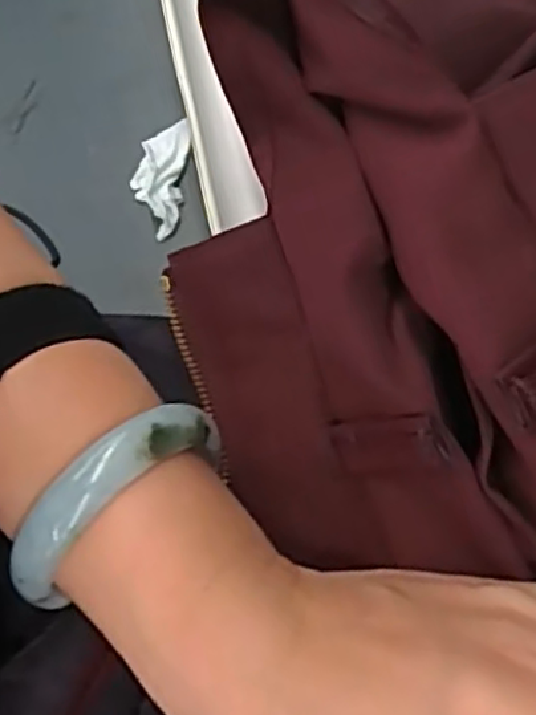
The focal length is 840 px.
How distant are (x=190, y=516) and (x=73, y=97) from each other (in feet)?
3.401

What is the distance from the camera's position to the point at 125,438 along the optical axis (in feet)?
0.717

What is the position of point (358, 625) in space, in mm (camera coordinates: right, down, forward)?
(21, 61, 208)

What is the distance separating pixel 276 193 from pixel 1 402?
9.4 centimetres

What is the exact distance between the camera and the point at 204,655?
205 mm

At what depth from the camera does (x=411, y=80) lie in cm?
21.2

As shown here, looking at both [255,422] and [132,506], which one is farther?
[255,422]

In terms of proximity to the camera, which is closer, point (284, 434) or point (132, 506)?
point (132, 506)

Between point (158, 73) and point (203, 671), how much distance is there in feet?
3.430

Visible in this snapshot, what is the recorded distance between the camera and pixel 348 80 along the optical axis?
0.219 m

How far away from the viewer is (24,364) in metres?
0.227

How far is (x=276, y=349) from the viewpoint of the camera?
24.7 centimetres

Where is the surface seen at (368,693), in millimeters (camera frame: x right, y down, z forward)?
(22, 71, 195)

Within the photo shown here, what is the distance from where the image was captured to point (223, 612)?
0.207 m

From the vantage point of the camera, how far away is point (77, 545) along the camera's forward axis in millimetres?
217

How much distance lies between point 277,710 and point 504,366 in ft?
0.302

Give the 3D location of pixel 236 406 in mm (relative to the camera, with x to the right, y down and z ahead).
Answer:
(-9, 13, 255)

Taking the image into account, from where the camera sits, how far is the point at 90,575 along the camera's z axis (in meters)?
0.218

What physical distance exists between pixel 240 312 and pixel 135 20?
3.301ft

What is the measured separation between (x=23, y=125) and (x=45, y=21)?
6.70 inches
